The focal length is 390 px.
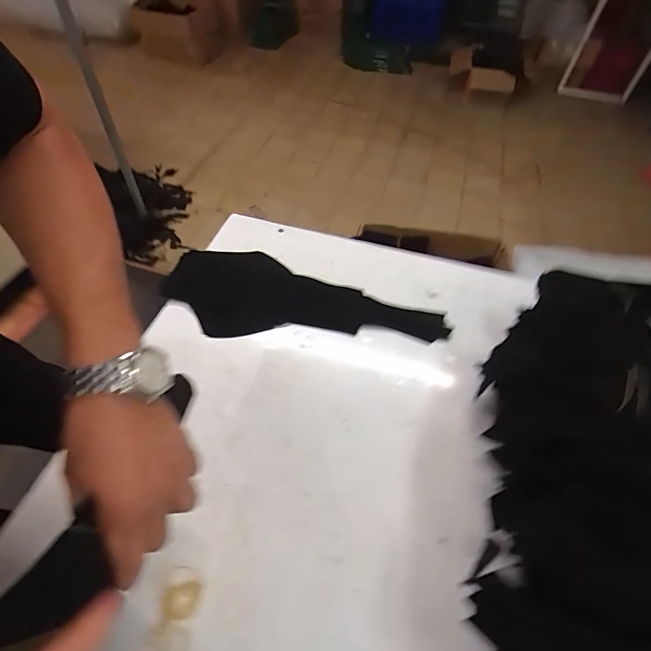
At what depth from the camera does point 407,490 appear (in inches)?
19.60

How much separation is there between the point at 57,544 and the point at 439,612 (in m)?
0.375

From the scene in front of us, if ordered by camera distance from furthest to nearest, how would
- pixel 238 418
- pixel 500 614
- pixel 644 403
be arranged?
pixel 238 418
pixel 644 403
pixel 500 614

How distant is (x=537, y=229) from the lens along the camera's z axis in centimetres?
215.9

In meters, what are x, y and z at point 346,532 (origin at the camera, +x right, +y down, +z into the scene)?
(0.023, 0.242, 0.475)

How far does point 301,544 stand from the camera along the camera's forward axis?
47.0 cm

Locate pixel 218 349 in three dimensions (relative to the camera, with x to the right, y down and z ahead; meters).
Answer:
(-0.169, 0.036, 0.607)

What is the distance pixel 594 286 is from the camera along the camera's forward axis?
63.5cm

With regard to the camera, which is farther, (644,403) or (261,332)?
(261,332)

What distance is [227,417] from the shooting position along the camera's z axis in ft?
1.809

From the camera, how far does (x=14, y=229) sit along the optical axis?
0.307m

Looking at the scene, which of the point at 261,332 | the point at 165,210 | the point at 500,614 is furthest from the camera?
the point at 165,210

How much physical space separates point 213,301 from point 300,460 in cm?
30.2

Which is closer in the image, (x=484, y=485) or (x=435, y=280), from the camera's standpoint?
(x=484, y=485)

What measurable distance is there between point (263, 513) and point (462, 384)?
322mm

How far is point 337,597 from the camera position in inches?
17.29

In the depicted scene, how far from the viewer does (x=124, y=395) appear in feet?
0.916

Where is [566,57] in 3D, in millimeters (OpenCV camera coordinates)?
(1192, -1329, 1925)

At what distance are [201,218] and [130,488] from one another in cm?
189.3

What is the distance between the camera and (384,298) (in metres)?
0.668

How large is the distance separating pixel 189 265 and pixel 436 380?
46.1cm

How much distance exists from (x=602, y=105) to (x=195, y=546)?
2604 mm

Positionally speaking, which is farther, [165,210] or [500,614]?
[165,210]
